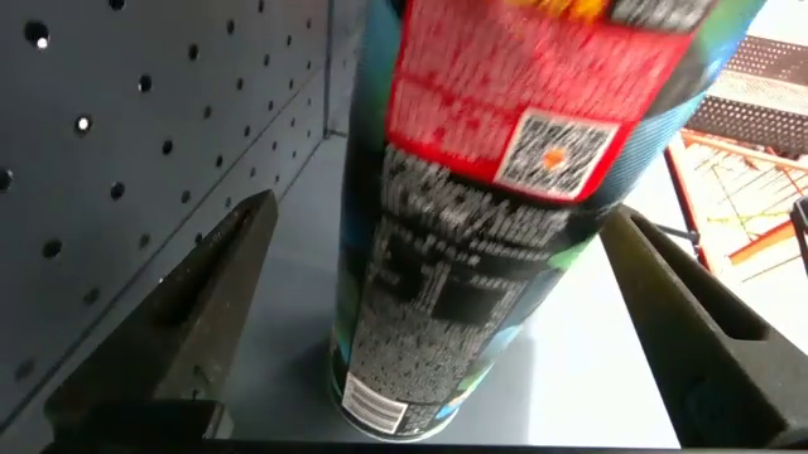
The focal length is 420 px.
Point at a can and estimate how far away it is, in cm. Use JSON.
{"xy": [506, 140], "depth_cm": 6.3}
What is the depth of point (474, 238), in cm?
7.9
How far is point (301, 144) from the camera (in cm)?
26.5
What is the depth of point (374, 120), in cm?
7.4
